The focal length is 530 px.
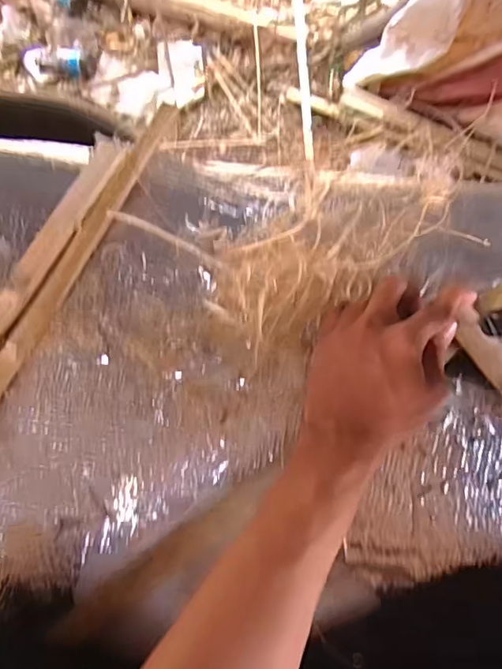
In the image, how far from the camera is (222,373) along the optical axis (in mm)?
423

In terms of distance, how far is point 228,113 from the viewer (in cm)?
118.7

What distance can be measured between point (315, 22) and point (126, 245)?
3.194ft

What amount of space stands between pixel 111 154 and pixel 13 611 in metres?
0.38

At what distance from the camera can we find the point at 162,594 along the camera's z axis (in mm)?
409

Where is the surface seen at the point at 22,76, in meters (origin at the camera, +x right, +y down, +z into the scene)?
(-0.552, -0.622, 1.274)

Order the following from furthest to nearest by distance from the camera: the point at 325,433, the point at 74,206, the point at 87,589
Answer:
the point at 74,206, the point at 87,589, the point at 325,433

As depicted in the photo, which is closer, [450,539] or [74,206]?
[450,539]

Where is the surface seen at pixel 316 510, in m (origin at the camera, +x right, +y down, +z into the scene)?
(0.041, 0.108, 0.324)

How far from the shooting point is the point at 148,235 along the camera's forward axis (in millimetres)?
450

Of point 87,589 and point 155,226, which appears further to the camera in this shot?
point 155,226

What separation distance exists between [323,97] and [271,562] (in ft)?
3.49

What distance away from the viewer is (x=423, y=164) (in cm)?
108.4

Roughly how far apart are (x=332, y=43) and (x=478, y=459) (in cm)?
103.4

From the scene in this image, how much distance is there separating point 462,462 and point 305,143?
0.86 m

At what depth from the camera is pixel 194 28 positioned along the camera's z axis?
1212mm

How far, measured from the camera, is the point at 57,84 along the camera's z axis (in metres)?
1.25

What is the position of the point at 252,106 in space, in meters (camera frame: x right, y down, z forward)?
(0.003, -0.510, 1.178)

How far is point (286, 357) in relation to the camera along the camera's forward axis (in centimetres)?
42.6

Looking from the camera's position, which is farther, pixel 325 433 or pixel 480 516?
pixel 480 516

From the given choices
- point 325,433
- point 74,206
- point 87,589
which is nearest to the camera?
point 325,433

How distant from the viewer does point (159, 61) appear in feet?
3.96

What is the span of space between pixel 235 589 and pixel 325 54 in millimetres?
1153
